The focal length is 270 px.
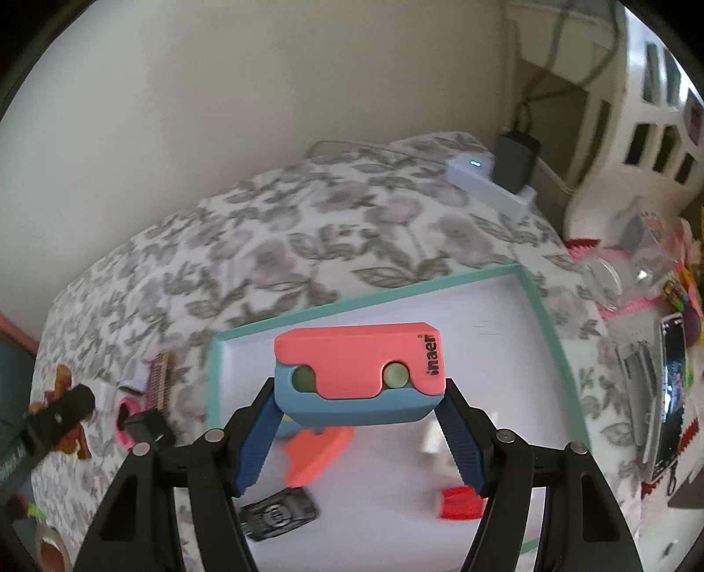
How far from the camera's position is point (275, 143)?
0.396 m

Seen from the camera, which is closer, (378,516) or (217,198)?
(378,516)

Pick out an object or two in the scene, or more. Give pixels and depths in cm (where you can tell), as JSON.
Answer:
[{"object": "phone", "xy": [671, 387]}, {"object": "black plug", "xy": [516, 161], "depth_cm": 22.3}, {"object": "black toy car", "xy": [280, 515], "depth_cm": 15.1}]

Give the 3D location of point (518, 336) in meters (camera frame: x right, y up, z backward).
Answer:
(0.146, -0.025, -0.213)

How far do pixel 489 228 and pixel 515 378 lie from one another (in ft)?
0.566

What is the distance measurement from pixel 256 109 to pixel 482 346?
47.3 centimetres

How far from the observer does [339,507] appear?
173 mm

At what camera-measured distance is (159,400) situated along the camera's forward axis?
230mm

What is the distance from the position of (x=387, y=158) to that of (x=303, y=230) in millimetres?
184

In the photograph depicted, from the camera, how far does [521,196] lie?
0.258 meters

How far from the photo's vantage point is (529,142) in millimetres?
204

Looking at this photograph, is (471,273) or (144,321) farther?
(144,321)

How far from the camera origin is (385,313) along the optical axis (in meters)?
0.245

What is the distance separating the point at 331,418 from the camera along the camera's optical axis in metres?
0.105

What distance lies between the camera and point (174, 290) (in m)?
0.319

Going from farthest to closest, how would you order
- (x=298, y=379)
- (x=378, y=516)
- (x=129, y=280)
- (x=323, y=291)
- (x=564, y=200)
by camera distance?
(x=129, y=280) → (x=564, y=200) → (x=323, y=291) → (x=378, y=516) → (x=298, y=379)

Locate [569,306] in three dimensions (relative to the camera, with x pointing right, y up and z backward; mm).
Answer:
(220, 3, -216)

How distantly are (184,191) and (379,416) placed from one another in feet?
1.801
